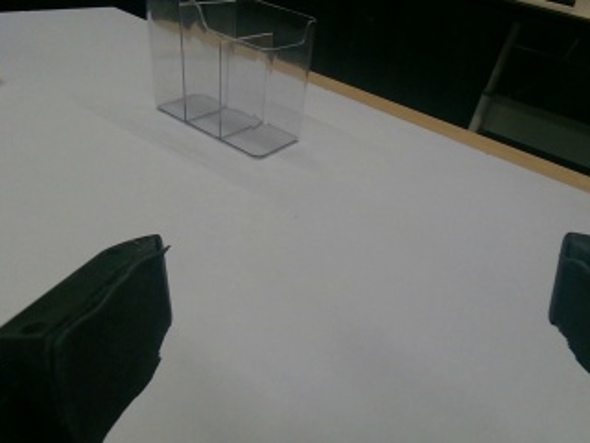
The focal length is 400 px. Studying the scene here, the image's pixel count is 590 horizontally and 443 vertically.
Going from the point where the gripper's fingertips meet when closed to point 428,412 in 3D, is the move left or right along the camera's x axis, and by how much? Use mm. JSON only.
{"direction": "right", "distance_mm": 42}

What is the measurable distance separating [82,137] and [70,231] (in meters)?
0.114

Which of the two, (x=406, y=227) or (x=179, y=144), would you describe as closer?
(x=406, y=227)

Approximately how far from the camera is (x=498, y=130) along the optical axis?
1609 mm

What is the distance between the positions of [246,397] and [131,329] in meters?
0.112

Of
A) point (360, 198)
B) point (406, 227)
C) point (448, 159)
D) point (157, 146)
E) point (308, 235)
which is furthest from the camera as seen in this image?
point (448, 159)

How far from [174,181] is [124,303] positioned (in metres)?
0.229

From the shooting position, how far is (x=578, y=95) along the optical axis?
4.799 feet

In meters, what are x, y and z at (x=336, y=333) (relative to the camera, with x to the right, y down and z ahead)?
(0.021, 0.056, 0.202)

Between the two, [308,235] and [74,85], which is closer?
[308,235]

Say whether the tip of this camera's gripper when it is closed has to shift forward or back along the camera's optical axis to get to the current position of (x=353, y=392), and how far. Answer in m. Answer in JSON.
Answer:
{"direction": "forward", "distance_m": 0.066}

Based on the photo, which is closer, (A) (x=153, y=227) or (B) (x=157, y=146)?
(A) (x=153, y=227)

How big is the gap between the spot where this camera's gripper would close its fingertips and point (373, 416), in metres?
0.098

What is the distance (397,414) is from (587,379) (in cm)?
10.9

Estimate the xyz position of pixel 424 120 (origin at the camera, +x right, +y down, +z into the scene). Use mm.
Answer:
(167, -129, 502)

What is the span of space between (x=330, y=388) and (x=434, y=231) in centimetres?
14.9

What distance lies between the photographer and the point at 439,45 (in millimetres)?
1669

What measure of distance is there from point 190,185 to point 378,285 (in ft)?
0.486

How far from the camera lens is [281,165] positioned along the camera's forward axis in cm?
32.6

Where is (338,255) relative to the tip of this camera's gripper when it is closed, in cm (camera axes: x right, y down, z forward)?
(1.0, 1.5, 13.7)

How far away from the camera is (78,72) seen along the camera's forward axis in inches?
16.49

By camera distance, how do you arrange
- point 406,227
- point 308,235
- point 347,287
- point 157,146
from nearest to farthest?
point 347,287 → point 308,235 → point 406,227 → point 157,146

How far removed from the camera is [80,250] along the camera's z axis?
0.743 feet

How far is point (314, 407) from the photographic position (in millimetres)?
170

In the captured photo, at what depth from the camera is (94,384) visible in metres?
0.064

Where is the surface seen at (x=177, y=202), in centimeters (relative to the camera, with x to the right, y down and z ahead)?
(-7.7, -1.3, 27.1)

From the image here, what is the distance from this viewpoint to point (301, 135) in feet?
1.224
